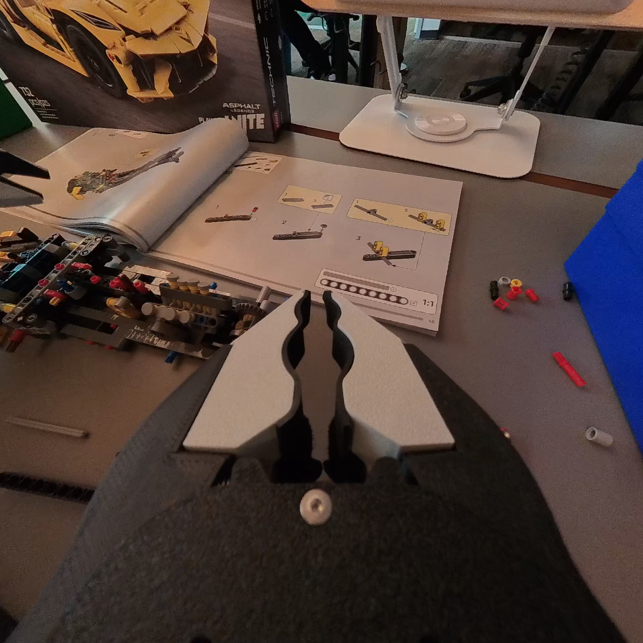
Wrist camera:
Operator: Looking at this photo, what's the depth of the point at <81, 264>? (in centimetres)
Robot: About 21.1cm.
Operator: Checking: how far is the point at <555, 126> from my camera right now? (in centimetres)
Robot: I'd say 34.3cm.
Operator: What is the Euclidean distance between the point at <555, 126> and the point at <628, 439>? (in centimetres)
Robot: About 38.8cm, straight-line.
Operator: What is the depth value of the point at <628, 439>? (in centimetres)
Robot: About 15.4cm.
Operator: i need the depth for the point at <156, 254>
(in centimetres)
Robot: Roughly 24.7cm.
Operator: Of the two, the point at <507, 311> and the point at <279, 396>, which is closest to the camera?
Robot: The point at <279, 396> is closer.
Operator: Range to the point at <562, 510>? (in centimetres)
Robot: 13.8cm, roughly.
